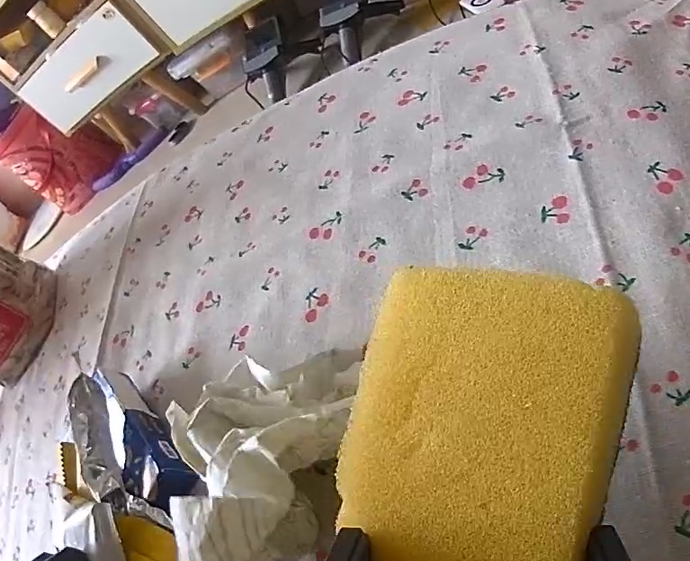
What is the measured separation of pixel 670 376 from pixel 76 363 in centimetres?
35.4

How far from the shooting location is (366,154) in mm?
286

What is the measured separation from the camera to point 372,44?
3.370ft

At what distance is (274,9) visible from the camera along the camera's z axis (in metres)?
1.059

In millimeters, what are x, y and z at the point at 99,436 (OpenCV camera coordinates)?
(-125, 69, 250)

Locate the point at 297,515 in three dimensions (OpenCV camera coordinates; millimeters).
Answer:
(-18, 75, 170)

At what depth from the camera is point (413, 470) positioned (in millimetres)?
110

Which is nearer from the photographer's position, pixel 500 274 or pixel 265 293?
pixel 500 274

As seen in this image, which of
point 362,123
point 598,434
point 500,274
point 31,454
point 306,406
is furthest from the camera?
point 31,454

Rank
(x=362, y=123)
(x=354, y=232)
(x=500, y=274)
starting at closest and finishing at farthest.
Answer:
(x=500, y=274)
(x=354, y=232)
(x=362, y=123)

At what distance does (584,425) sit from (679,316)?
0.286ft

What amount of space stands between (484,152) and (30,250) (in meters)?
1.801

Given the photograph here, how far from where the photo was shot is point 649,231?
0.177 m

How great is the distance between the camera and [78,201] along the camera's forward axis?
1452mm

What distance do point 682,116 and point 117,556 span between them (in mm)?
304

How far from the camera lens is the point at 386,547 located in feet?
0.350

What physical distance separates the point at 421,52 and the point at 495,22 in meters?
0.047

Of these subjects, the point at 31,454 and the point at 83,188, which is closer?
the point at 31,454

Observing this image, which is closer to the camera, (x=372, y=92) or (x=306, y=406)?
(x=306, y=406)

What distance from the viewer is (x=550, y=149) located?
222mm

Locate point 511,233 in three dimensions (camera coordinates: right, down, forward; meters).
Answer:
(0.064, -0.019, 0.210)

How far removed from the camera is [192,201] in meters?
0.366

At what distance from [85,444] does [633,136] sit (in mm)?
290
